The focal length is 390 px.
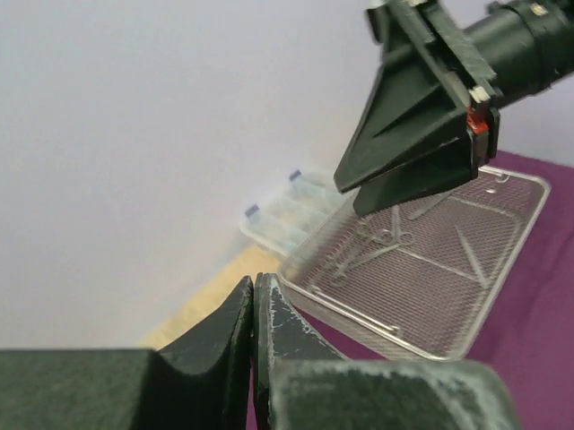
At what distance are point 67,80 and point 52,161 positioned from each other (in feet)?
0.299

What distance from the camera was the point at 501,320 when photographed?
0.484 m

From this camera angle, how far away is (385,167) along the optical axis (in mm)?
224

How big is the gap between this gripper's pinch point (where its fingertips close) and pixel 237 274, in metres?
0.488

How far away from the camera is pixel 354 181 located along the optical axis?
23.0 cm

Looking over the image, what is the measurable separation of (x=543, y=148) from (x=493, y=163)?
0.092 meters

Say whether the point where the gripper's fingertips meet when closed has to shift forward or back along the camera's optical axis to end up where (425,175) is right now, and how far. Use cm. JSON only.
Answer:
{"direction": "forward", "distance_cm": 11.6}

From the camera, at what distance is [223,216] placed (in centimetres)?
63.7

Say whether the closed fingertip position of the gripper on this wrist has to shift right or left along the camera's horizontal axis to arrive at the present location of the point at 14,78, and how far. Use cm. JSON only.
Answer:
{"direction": "left", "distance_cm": 26.3}

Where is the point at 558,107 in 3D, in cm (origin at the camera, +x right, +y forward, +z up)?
(46.8, 66.7, 18.6)

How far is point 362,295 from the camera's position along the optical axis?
1.796ft

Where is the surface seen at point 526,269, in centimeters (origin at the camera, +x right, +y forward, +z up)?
(33.3, 53.5, -7.6)

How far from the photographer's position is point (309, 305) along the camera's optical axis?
1.676 ft

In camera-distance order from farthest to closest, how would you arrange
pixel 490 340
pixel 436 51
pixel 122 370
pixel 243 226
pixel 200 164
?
pixel 243 226
pixel 200 164
pixel 490 340
pixel 436 51
pixel 122 370

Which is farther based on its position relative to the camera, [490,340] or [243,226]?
[243,226]

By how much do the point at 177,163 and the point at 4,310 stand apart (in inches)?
10.75

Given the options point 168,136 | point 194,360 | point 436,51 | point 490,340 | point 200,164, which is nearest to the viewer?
point 194,360

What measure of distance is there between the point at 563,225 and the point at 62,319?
2.373ft

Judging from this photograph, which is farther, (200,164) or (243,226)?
(243,226)

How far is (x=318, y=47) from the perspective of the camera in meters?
0.677

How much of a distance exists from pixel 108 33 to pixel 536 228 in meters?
0.641

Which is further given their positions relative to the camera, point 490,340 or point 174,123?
point 174,123

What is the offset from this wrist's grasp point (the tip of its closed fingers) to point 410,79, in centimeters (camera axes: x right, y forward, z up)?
(8.4, 8.3, 10.6)

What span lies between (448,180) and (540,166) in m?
0.565

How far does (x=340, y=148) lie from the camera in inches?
32.19

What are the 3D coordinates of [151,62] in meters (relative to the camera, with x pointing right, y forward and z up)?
(-0.168, 0.472, 0.189)

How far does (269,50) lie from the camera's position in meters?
0.600
